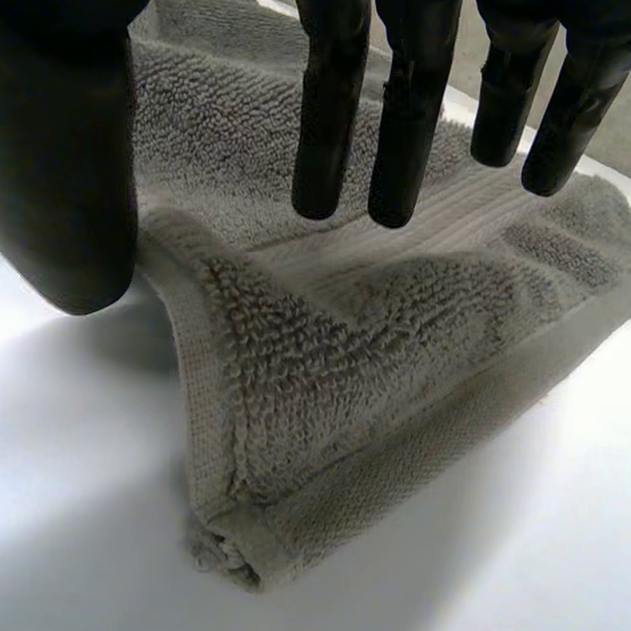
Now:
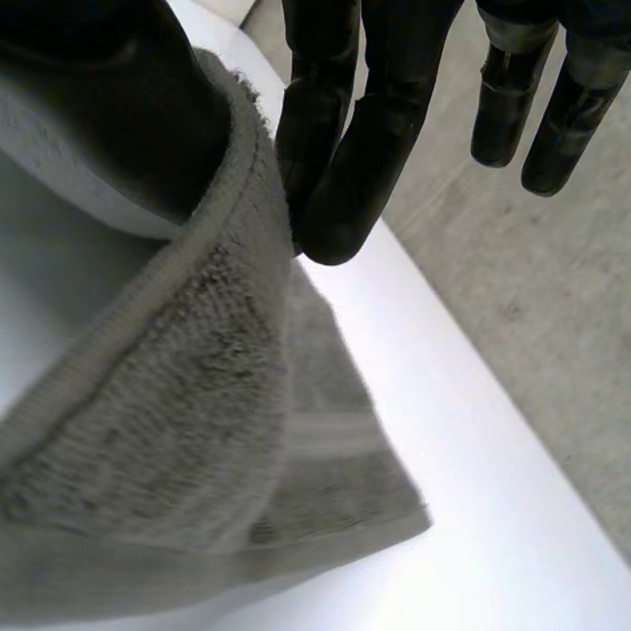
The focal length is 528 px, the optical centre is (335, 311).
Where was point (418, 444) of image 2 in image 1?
out of view
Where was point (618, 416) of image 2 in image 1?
out of view
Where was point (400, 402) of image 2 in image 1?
out of view
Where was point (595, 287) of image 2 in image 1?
out of view
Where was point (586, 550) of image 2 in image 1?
out of view
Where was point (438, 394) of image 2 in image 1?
out of view
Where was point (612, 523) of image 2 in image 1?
out of view
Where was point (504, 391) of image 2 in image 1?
out of view
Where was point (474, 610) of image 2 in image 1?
out of view
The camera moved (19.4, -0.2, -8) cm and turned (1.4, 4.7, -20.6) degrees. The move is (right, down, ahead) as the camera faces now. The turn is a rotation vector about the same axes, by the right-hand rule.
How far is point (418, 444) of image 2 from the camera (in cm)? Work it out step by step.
In image 1: out of view, so can't triangulate
Depth ≈ 52.1 cm
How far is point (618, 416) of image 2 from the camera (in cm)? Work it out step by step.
In image 1: out of view, so can't triangulate
Depth ≈ 61.6 cm
